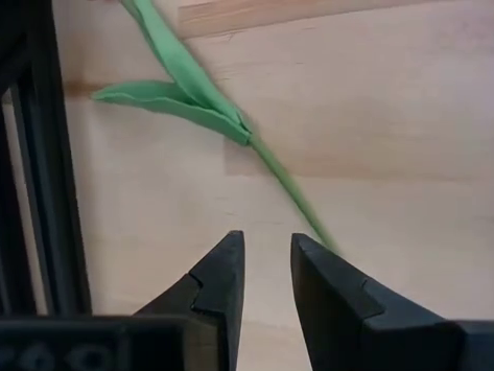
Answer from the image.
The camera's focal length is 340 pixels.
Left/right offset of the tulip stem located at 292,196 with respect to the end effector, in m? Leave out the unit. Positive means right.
0.017

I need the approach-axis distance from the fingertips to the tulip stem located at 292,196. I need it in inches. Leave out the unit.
2.7

